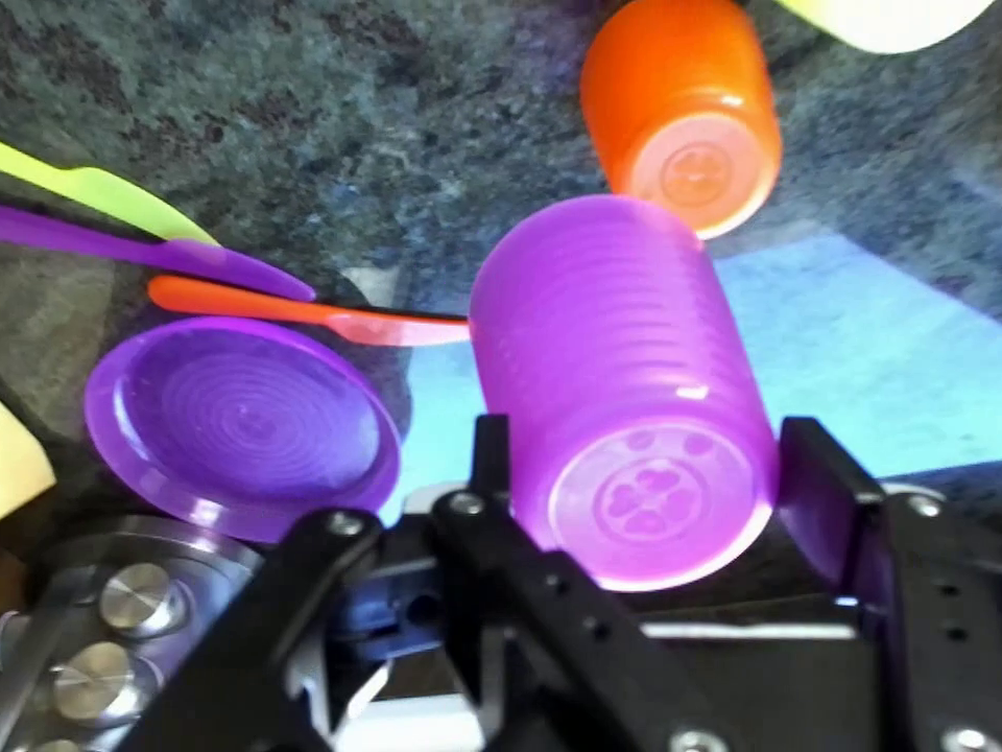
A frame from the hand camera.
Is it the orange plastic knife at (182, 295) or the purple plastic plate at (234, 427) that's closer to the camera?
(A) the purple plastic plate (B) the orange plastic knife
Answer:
B
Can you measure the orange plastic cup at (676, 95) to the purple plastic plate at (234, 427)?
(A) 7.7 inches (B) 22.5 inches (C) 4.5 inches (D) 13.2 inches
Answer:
D
